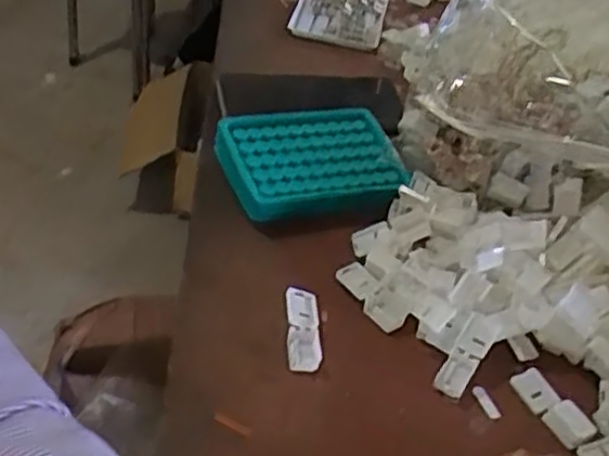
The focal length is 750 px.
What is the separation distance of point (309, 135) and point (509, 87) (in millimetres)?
160

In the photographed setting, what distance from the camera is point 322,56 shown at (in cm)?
78.8

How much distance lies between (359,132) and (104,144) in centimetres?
139.8

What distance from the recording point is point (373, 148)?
1.995ft

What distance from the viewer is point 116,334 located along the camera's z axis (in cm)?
105.5

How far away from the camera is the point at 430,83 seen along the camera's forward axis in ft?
1.87

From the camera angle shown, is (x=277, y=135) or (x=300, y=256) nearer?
(x=300, y=256)

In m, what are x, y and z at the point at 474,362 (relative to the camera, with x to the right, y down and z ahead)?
(0.105, 0.083, 0.461)

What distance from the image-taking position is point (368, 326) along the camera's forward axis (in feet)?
1.61

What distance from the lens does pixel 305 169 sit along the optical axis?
577mm

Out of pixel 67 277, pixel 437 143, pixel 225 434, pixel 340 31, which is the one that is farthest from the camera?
pixel 67 277

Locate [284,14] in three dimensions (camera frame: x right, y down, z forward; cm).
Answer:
(-2.3, -23.9, 84.6)

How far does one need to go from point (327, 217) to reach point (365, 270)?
6.1 centimetres

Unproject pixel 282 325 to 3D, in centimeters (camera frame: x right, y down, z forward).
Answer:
(-1.4, 6.2, 47.0)

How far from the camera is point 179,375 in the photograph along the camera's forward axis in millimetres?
438

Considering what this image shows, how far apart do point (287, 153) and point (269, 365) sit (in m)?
0.20

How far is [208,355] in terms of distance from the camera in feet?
1.49

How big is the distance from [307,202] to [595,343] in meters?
0.22

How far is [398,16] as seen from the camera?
0.89 metres

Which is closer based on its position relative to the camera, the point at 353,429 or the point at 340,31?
the point at 353,429

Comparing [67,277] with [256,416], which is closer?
[256,416]

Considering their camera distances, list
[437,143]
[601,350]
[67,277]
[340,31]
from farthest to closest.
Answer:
[67,277], [340,31], [437,143], [601,350]

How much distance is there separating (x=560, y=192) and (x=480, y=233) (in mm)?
78
